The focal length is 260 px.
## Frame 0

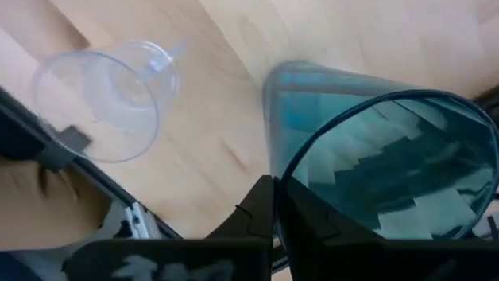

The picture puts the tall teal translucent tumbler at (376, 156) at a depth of 0.123 m.
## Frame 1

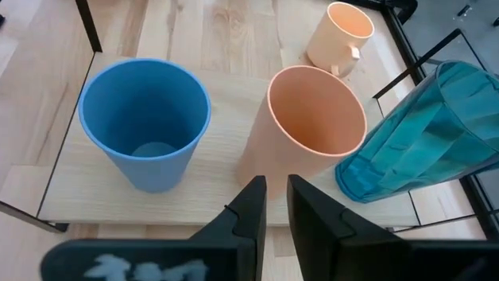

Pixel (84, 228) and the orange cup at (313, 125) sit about 0.244 m from each other.
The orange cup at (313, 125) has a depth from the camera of 0.230 m.
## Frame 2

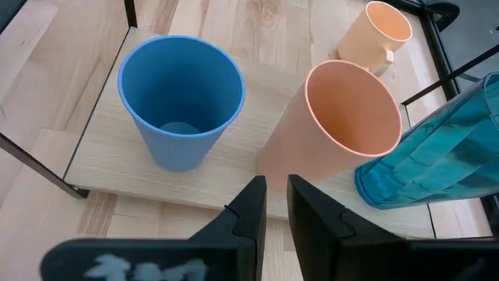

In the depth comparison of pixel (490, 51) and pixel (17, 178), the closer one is pixel (17, 178).
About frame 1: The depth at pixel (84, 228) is 0.252 m.
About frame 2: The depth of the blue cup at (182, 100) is 0.240 m.
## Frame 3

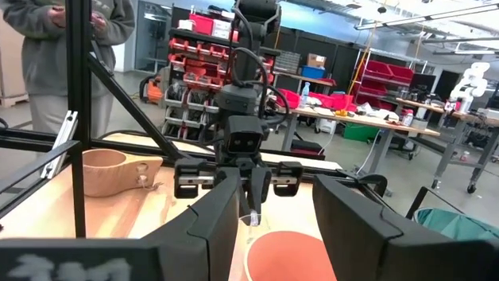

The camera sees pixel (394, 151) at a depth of 4.273 m.
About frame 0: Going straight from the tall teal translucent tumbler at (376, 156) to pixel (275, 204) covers 0.067 m.
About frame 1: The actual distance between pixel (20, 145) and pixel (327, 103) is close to 0.316 m.
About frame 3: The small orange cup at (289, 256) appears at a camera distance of 0.193 m.
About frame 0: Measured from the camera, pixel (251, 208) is 0.073 m away.
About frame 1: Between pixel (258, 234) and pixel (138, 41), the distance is 0.401 m.
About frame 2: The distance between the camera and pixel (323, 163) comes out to 0.180 m.
